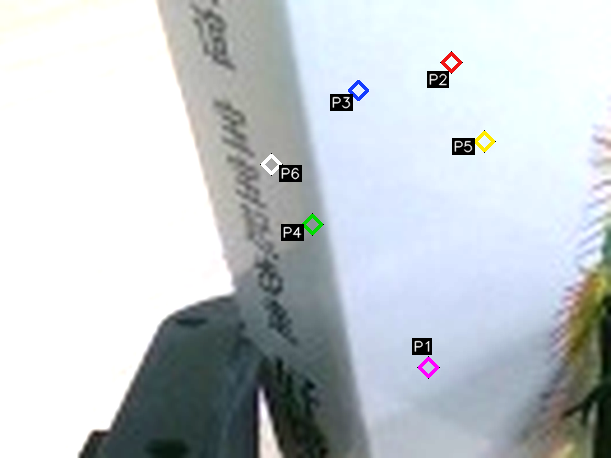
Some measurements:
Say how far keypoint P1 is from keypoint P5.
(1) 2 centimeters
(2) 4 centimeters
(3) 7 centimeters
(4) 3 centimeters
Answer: 1
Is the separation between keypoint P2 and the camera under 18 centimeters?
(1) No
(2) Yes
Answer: 2
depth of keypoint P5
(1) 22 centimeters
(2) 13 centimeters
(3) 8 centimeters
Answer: 3
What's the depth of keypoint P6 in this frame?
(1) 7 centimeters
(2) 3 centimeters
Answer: 1
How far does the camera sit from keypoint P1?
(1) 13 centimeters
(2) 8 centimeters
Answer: 2
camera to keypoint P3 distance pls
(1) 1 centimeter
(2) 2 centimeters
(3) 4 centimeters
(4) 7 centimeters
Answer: 4
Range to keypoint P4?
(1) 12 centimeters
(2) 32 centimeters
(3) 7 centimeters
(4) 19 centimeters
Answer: 3
